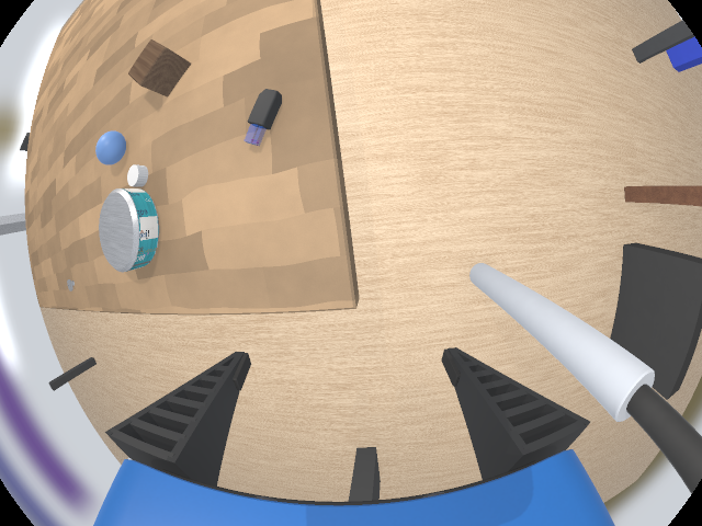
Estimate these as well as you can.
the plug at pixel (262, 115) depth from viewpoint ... 6.3 inches
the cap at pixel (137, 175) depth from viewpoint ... 7.2 inches
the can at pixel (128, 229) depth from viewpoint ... 6.8 inches
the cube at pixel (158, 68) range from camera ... 5.5 inches
